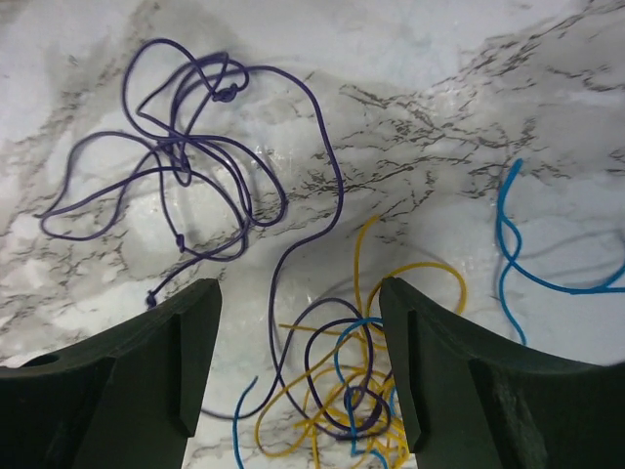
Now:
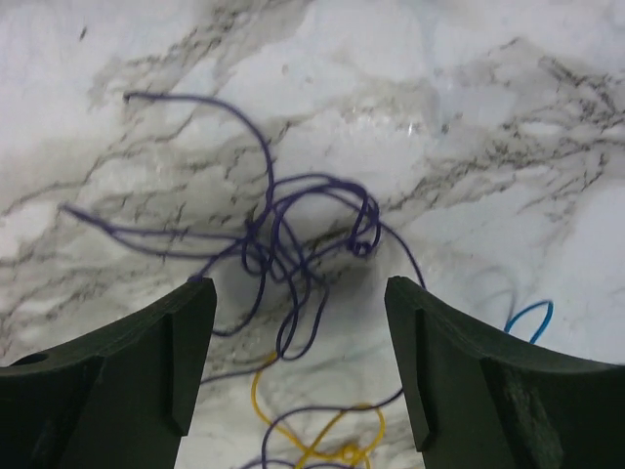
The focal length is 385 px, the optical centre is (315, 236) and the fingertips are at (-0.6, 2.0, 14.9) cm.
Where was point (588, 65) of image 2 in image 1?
[393, 86]
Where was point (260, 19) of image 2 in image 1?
[96, 95]
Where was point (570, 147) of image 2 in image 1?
[391, 168]
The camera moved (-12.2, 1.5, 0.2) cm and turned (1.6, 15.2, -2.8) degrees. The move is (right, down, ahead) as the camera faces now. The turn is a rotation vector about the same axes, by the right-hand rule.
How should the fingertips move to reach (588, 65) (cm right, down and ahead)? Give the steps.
Same point in image 1: (393, 86)
Lens distortion: small
Corrected for the turn = (393, 86) rotated by (-1.6, -15.2, 2.8) degrees = (296, 103)
Disparity in x = 296 − 588 = -292 px
Pixels from centre = 296 − 315 = -19 px
Depth = (focal length × move right − pixels from centre × move ahead) / disparity = (385 × (-12.2) − (-19) × 0.2) / (-292) = (-4697 − (-3.8)) / (-292) = -4693.2 / (-292) = 16.1 cm
Right of the camera ≈ 11.6 cm
Down from the camera ≈ -7.2 cm
From the fingertips = (right, down, depth) − fingertips = (11.6, -7.2, 16.1) − (-0.6, 2.0, 14.9) = (12.2, -9.2, 1.2) cm
Between the fingers? no
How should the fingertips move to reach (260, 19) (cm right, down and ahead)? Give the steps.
Same point in image 1: (96, 95)
Lens distortion: small
Corrected for the turn = (96, 95) rotated by (-1.6, -15.2, 2.8) degrees = (-54, 62)
Disparity in x = -54 − 260 = -314 px
Pixels from centre = -54 − 315 = -369 px
Depth = (focal length × move right − pixels from centre × move ahead) / disparity = (385 × (-12.2) − (-369) × 0.2) / (-314) = (-4697 − (-73.8)) / (-314) = -4623.2 / (-314) = 14.7 cm
Right of the camera = (x − centre x) × depth / focal length = (260 − 315) × 14.7 / 385 = -2.1 cm
Down from the camera = (y − centre y) × depth / focal length = (19 − 236) × 14.7 / 385 = -8.3 cm
From the fingertips = (right, down, depth) − fingertips = (-2.1, -8.3, 14.7) − (-0.6, 2.0, 14.9) = (-1.5, -10.3, -0.2) cm
Between the fingers? no
